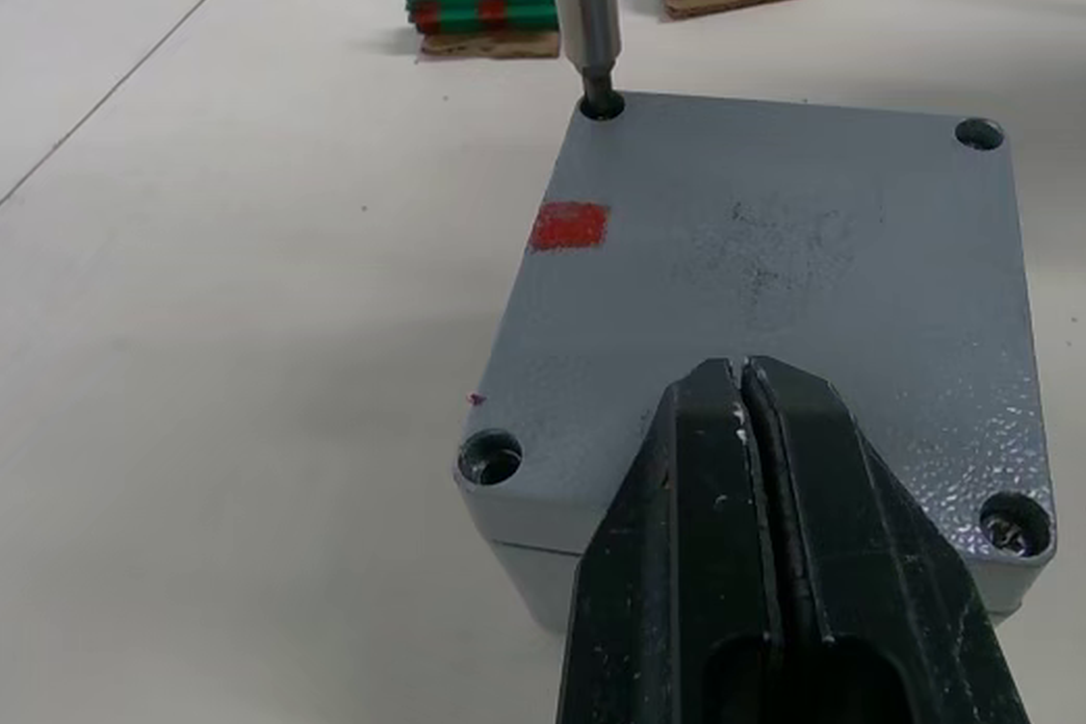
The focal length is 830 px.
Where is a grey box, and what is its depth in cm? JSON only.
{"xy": [835, 240], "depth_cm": 11.6}
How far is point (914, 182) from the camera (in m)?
0.12
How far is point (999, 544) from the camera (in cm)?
9.0
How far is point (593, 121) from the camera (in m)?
0.13
